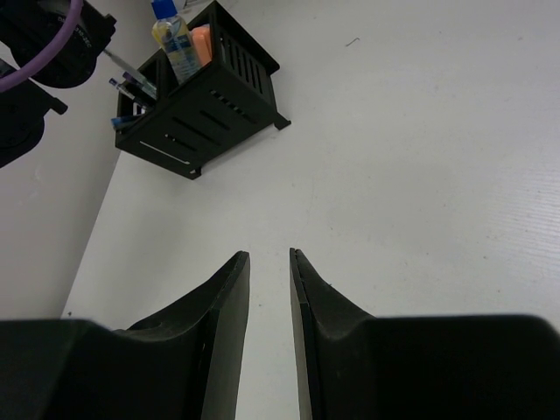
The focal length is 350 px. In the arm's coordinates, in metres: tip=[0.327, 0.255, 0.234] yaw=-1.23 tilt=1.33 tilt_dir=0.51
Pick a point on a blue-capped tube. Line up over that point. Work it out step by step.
Blue-capped tube: at (171, 35)
Spot straight below the gripper: (411, 308)
Error right in the picture: about -0.160 m
Error up in the picture: about 0.279 m
Picture right, in the arm's axes = (cos(yaw), sin(yaw)) = (cos(-1.23), sin(-1.23)) = (0.334, -0.942)
Picture up, in the arm's axes = (-sin(yaw), cos(yaw)) = (0.942, 0.334)
Move = error right * picture right + error up * picture up = -0.160 * (0.334, -0.942) + 0.279 * (0.942, 0.334) = (0.209, 0.244) m
Goal = tip + move = (0.327, 0.255) + (0.209, 0.244) = (0.536, 0.499) m
Distance to move = sqrt(0.209^2 + 0.244^2) = 0.321 m
Already lined up (within 0.02 m)? 0.321 >= 0.02, so no
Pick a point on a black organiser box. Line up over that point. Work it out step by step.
Black organiser box: at (197, 105)
Spot straight below the gripper: (411, 308)
Error right in the picture: about -0.170 m
Error up in the picture: about 0.226 m
Picture right, in the arm's axes = (cos(yaw), sin(yaw)) = (cos(-1.23), sin(-1.23)) = (0.334, -0.942)
Picture up, in the arm's axes = (-sin(yaw), cos(yaw)) = (0.942, 0.334)
Move = error right * picture right + error up * picture up = -0.170 * (0.334, -0.942) + 0.226 * (0.942, 0.334) = (0.156, 0.236) m
Goal = tip + move = (0.327, 0.255) + (0.156, 0.236) = (0.483, 0.491) m
Distance to move = sqrt(0.156^2 + 0.236^2) = 0.283 m
Already lined up (within 0.02 m)? 0.283 >= 0.02, so no
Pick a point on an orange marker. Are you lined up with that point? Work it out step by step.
Orange marker: at (201, 39)
Spot straight below the gripper: (411, 308)
Error right in the picture: about -0.138 m
Error up in the picture: about 0.279 m
Picture right, in the arm's axes = (cos(yaw), sin(yaw)) = (cos(-1.23), sin(-1.23)) = (0.334, -0.942)
Picture up, in the arm's axes = (-sin(yaw), cos(yaw)) = (0.942, 0.334)
Move = error right * picture right + error up * picture up = -0.138 * (0.334, -0.942) + 0.279 * (0.942, 0.334) = (0.217, 0.223) m
Goal = tip + move = (0.327, 0.255) + (0.217, 0.223) = (0.544, 0.478) m
Distance to move = sqrt(0.217^2 + 0.223^2) = 0.311 m
Lined up (within 0.02 m)? 0.311 >= 0.02, so no
